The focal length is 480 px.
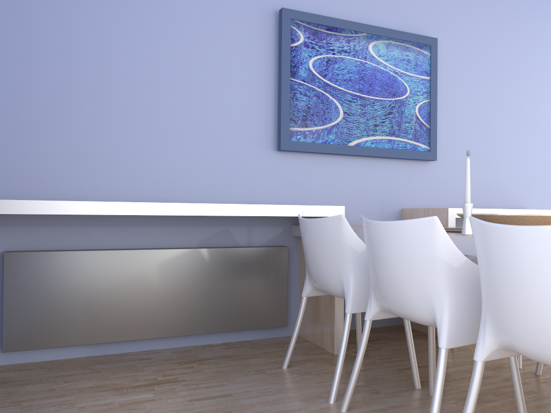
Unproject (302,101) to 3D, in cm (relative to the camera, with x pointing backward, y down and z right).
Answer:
(-306, -67, 17)

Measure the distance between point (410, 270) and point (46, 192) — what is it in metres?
1.93

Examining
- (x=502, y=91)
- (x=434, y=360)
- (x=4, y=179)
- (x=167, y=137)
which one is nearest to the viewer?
(x=434, y=360)

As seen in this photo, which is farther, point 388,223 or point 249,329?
point 249,329

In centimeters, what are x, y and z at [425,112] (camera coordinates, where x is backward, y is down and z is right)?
(-346, -68, 109)

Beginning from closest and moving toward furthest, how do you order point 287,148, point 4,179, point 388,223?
1. point 388,223
2. point 4,179
3. point 287,148

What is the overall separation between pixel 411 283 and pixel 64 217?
186 centimetres

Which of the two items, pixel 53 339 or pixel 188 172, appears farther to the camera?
pixel 188 172

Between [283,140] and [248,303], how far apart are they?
1032mm

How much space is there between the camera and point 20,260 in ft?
7.91

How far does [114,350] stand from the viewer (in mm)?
2664

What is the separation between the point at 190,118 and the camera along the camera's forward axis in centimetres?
285

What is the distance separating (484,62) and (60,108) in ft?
10.2

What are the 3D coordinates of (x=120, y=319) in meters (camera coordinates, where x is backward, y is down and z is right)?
(-2.60, 0.61, -0.85)

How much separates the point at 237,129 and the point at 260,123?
166mm

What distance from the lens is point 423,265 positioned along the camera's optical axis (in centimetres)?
159

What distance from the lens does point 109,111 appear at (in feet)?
8.74

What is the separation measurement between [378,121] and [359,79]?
0.32 meters

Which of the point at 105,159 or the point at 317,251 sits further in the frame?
the point at 105,159

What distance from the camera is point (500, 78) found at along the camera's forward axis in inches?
152

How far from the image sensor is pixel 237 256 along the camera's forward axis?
113 inches

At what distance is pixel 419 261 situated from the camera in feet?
5.24

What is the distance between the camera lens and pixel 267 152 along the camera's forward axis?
304cm
